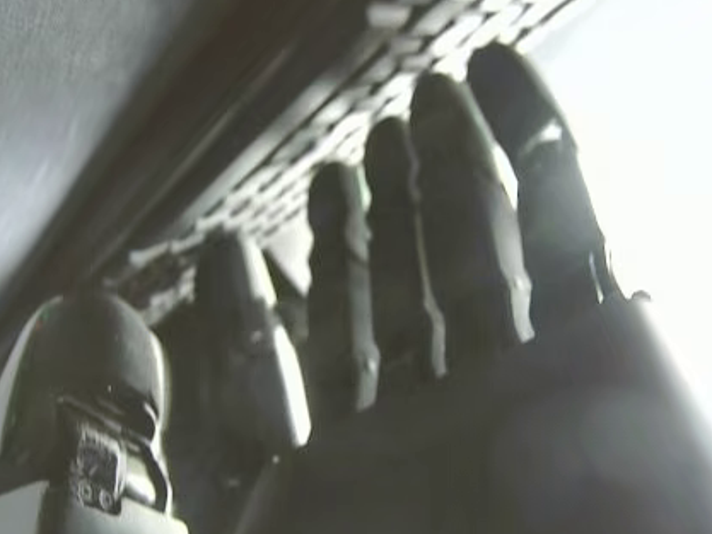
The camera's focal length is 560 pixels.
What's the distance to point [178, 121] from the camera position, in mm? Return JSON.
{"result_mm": 133}

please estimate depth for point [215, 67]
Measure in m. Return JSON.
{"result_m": 0.122}

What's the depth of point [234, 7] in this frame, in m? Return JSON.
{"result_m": 0.113}

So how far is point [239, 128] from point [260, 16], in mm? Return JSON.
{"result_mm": 29}

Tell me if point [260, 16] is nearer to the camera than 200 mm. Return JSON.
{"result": true}

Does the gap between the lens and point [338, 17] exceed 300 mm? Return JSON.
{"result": false}

